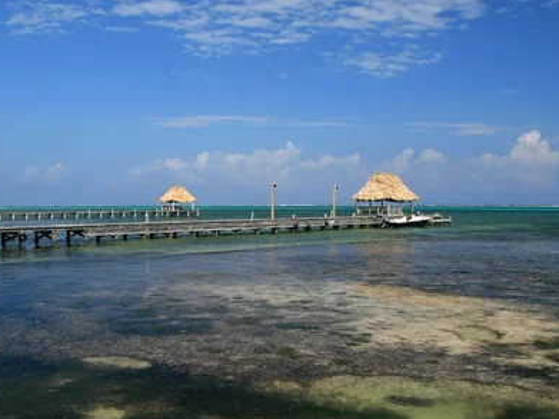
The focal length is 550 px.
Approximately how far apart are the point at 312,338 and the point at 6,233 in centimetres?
2804

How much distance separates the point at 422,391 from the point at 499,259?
2177 centimetres

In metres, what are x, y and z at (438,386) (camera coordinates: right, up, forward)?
(2.30, -2.60, 8.11)

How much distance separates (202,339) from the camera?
10.7 m

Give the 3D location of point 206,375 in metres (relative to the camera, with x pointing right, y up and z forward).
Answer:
(-1.14, -2.61, 8.38)

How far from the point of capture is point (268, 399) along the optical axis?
7374 mm

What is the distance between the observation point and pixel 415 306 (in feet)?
47.6

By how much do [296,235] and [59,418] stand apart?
41704 millimetres

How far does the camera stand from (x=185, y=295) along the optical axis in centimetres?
1598

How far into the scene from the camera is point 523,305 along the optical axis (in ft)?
48.7

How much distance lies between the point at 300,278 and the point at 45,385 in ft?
43.1

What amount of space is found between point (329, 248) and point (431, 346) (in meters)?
24.0

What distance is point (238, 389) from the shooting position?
7.75 metres

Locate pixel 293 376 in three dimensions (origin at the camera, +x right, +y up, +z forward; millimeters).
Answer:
(216, -2596, 8395)

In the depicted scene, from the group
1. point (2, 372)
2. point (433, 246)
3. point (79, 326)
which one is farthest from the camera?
point (433, 246)

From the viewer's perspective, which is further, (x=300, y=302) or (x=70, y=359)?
(x=300, y=302)

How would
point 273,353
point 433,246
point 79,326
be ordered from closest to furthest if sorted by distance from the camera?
point 273,353 → point 79,326 → point 433,246

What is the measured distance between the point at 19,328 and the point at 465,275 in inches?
633

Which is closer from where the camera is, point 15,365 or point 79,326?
point 15,365

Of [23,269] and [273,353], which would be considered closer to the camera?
[273,353]

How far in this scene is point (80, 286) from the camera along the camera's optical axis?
1740 cm

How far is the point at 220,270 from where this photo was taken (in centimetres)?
2211

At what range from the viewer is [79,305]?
46.4 ft
